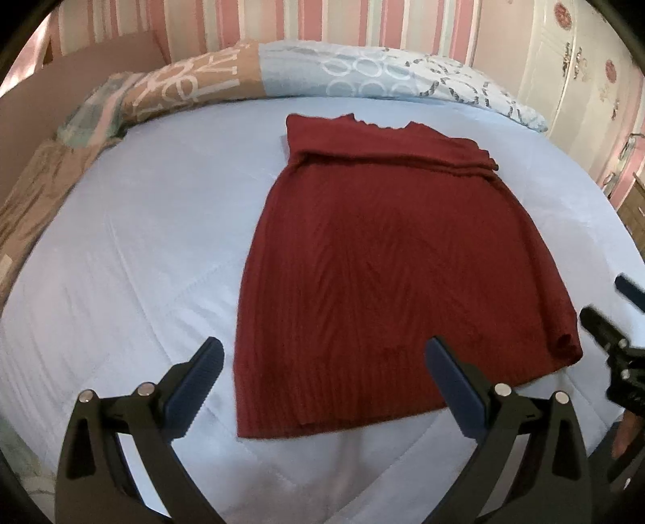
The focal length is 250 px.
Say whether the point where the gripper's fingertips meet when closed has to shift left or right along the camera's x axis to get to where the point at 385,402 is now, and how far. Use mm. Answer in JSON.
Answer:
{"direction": "right", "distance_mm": 46}

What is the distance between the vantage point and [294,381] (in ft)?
0.529

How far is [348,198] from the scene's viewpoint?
300 millimetres

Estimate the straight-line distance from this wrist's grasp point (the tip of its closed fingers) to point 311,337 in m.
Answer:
0.060

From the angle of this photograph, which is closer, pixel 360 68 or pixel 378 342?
pixel 378 342

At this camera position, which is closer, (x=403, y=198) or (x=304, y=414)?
(x=304, y=414)

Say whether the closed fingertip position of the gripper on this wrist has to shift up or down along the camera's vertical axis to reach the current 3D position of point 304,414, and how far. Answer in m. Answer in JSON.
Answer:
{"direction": "down", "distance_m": 0.067}

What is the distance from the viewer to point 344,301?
0.208 m

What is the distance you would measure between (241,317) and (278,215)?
13.0 cm

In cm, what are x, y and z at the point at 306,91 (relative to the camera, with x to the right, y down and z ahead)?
(-4.9, -52.6, 62.1)

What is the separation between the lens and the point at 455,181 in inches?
13.68

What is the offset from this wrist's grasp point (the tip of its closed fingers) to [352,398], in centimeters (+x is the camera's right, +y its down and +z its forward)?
(2.2, 6.1, 2.7)

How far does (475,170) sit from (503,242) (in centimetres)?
17.2

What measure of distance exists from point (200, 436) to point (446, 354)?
0.184 metres

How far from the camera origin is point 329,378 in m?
0.166

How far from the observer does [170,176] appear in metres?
0.362

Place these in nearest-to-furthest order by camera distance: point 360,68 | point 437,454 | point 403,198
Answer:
point 437,454, point 403,198, point 360,68

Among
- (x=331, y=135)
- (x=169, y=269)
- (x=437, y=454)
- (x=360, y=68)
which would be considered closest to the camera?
(x=437, y=454)

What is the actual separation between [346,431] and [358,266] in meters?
0.147

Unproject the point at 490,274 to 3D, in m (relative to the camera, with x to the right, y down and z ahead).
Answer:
(0.188, 0.011, 0.231)

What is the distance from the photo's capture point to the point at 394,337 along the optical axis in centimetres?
18.9

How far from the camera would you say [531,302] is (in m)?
0.207

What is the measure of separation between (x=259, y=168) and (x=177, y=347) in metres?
0.288

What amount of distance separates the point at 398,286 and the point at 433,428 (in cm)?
13.1

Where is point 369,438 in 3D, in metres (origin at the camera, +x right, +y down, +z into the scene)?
(0.035, 0.130, 0.150)

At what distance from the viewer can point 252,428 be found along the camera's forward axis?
0.132m

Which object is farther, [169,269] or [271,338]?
[169,269]
